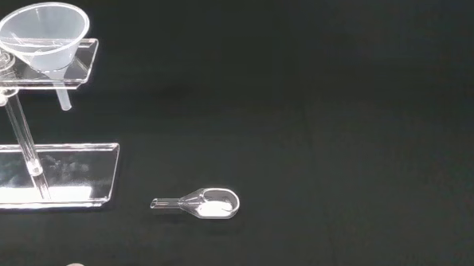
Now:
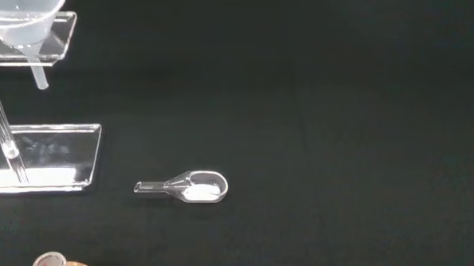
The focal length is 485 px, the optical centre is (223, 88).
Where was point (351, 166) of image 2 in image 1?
[359, 184]
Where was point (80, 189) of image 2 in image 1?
[100, 205]
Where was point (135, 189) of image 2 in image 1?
[152, 206]
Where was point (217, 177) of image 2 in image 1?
[230, 194]
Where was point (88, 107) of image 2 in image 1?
[106, 126]
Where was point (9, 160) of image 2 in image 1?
[33, 177]
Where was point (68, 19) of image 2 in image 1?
[90, 45]
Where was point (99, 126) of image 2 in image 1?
[117, 145]
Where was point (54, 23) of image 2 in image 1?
[78, 49]
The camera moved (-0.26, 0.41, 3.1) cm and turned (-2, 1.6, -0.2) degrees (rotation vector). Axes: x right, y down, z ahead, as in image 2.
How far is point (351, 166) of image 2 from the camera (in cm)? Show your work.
Same point in image 1: (359, 184)
Lens distortion: small
With the camera's turn undone = (359, 184) rotated by (2, -1.6, 0.2) degrees = (343, 166)
Parallax in x = 343 − 351 = -8 px, too small to triangulate
Depth ≈ 60.3 cm
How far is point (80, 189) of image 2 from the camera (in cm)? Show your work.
Same point in image 1: (100, 205)
Lens distortion: small
With the camera's turn undone = (100, 205) rotated by (2, -1.6, 0.2) degrees = (86, 188)
Parallax in x = 86 − 80 = 6 px, too small to triangulate
Depth ≈ 56.2 cm
